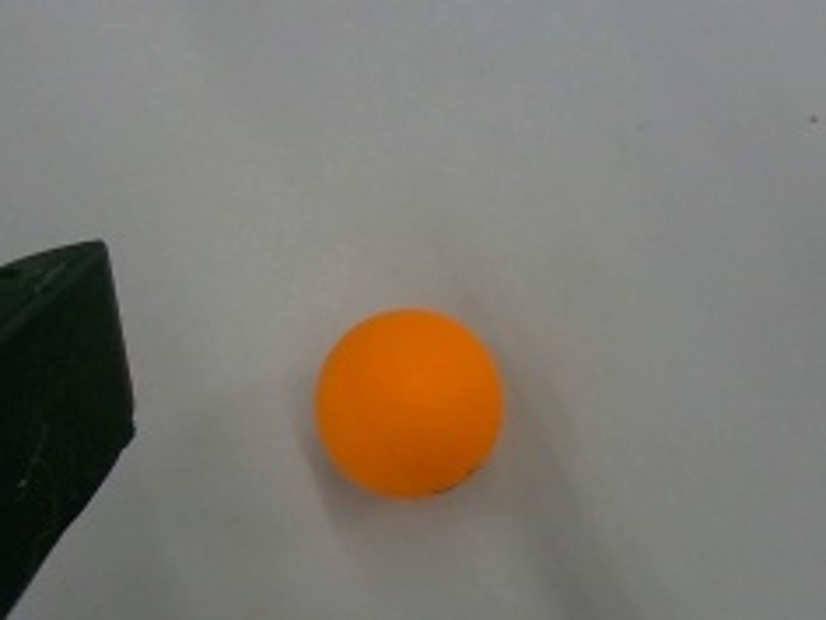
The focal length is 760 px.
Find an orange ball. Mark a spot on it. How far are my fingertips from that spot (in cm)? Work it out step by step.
Where the fingertips would meet: pixel (507, 324), depth ≈ 11.2 cm
Orange ball: pixel (407, 401), depth ≈ 15.0 cm
Forward = object depth − fingertip depth = 15.0 − 11.2 = 3.8 cm
Right of the fingertips ≈ -1.7 cm
Down from the fingertips ≈ 1.7 cm
Straight-line distance = √(forward² + right² + down²) = √(3.8² + (-1.7)² + 1.7²) = 4.5 cm
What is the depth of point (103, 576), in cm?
16.7
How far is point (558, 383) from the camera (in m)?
0.187
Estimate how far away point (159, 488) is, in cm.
17.5
